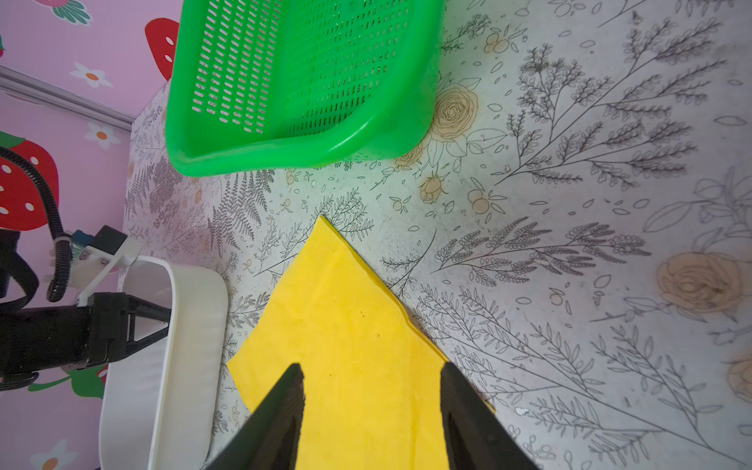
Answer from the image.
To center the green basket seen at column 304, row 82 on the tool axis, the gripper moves 7.1 centimeters left and 9.1 centimeters up.
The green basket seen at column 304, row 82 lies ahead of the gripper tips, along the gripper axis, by 26.8 centimeters.
